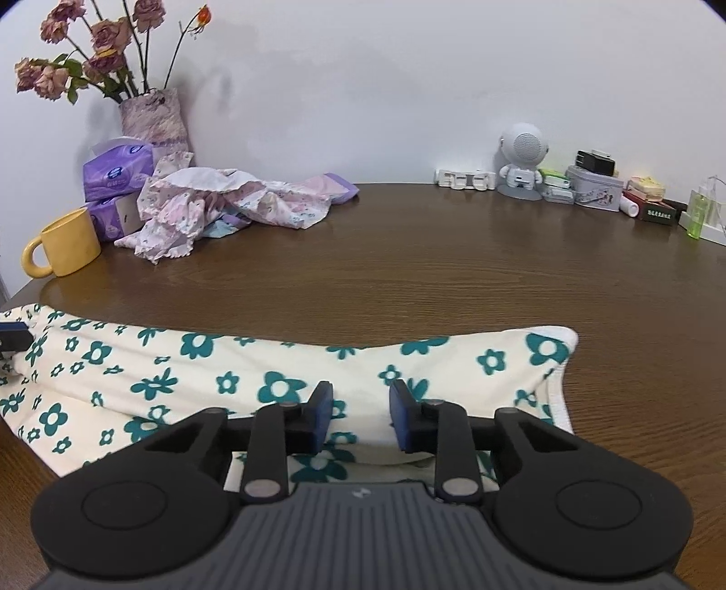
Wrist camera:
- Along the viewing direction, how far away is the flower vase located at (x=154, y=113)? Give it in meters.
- 0.454 m.
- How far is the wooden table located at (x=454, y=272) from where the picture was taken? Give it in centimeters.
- 30.5 cm.
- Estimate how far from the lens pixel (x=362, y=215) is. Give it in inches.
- 17.5 in.
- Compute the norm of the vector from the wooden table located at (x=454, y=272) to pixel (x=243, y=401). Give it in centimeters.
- 21.6 cm.
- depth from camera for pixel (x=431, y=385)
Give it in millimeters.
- 164 mm.
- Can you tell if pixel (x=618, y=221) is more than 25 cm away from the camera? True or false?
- True.
